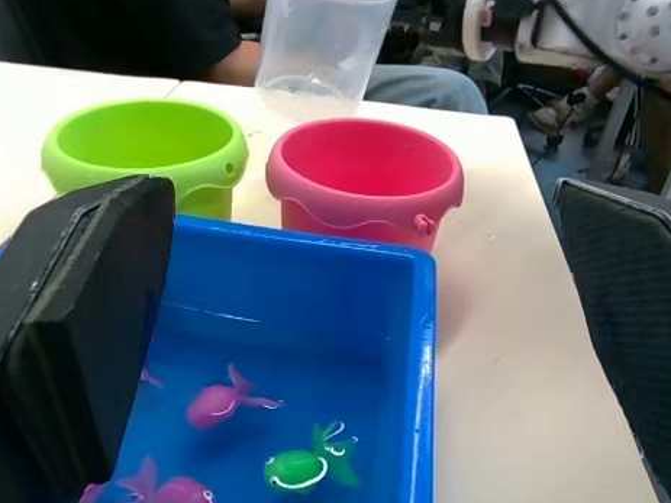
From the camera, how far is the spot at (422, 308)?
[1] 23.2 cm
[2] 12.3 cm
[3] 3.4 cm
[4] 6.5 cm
1
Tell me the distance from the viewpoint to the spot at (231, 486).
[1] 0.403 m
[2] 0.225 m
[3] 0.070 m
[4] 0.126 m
2
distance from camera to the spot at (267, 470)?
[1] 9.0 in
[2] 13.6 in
1
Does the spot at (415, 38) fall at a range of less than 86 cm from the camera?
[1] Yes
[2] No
1
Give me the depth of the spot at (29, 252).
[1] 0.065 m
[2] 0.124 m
1
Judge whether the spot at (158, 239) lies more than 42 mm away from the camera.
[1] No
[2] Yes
2
